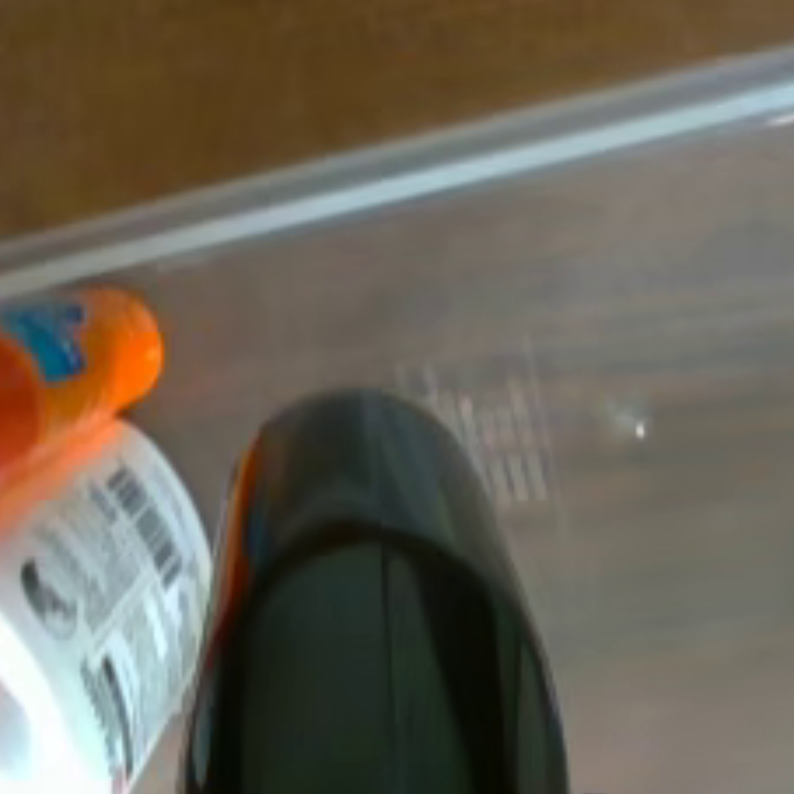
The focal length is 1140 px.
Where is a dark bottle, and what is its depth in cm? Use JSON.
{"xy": [376, 757], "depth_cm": 8.3}
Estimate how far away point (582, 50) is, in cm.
24.0
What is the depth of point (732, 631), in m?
0.27
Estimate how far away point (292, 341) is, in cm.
25.7
